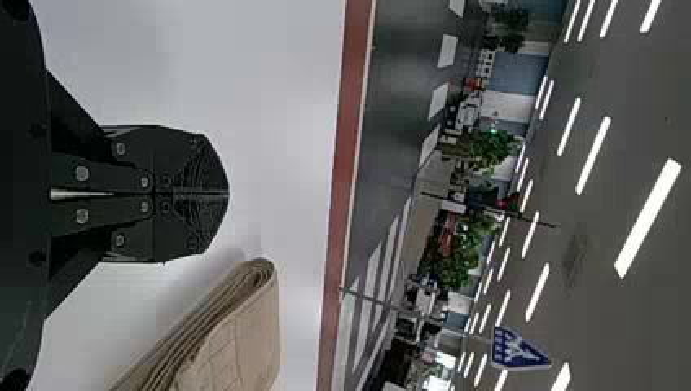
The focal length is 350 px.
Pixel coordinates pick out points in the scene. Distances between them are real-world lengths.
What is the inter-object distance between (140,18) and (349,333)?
495.8 cm

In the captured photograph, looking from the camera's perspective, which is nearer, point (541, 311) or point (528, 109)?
point (541, 311)

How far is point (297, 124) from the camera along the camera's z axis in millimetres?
437

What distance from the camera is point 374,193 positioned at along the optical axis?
4267 millimetres

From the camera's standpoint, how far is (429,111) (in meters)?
6.477

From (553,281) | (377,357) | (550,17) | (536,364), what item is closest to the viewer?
(536,364)

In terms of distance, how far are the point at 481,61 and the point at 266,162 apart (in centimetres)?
1495.4

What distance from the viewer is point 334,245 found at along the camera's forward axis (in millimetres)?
3438

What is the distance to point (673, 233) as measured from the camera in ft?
9.774

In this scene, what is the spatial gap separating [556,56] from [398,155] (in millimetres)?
9691

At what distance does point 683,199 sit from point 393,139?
9.302ft

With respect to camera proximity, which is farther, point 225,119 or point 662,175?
point 662,175

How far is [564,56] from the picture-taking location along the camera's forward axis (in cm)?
1017.6

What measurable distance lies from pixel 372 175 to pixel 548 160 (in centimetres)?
665.5

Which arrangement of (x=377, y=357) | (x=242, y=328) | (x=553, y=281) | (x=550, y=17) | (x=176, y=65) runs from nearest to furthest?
(x=176, y=65) → (x=242, y=328) → (x=553, y=281) → (x=377, y=357) → (x=550, y=17)

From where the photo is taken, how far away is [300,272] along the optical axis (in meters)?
0.558

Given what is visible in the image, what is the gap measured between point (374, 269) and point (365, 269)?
0.445 m

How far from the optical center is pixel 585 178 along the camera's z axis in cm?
564.3

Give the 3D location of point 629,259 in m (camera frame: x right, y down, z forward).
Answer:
(2.887, 0.669, 3.549)

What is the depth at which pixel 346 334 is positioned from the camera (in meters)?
4.588

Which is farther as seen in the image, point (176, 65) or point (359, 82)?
point (359, 82)

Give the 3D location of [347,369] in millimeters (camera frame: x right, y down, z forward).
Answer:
(32, 2560, 5139)

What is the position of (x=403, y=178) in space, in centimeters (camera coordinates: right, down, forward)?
(93.0, -25.4, 571.0)
